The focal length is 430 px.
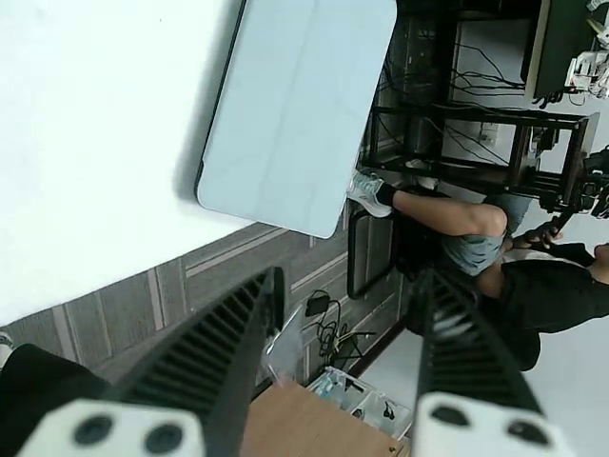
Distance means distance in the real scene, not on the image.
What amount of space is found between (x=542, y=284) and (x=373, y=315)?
2.871 feet

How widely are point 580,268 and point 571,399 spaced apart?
2.769ft

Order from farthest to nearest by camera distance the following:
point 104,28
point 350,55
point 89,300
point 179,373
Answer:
1. point 89,300
2. point 350,55
3. point 104,28
4. point 179,373

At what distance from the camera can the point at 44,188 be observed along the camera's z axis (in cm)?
24.1

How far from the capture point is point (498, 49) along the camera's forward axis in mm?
1611

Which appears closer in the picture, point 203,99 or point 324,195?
point 203,99

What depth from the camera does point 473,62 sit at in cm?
167.6

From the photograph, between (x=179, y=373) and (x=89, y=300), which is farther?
(x=89, y=300)

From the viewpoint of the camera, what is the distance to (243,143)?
33.7 centimetres

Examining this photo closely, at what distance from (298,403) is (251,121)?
1.345m

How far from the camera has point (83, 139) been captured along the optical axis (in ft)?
0.830

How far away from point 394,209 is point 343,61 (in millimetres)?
1288

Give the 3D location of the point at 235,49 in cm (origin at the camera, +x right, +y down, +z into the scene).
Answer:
(-4.6, -12.5, 31.3)

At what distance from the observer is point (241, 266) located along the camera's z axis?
131.3 centimetres

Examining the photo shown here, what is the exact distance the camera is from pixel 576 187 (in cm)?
127.2

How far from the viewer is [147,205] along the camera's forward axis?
11.77 inches

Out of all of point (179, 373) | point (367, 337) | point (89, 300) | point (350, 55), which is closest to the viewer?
point (179, 373)

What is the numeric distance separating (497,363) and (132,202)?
252mm

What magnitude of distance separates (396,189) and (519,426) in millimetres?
1536

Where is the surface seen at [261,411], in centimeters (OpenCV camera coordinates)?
(-12.6, 63.4, 145.3)

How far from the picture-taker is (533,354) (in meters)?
1.481

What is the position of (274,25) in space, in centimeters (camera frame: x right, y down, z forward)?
(-1.8, -15.0, 32.9)

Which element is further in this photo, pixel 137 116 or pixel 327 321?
pixel 327 321
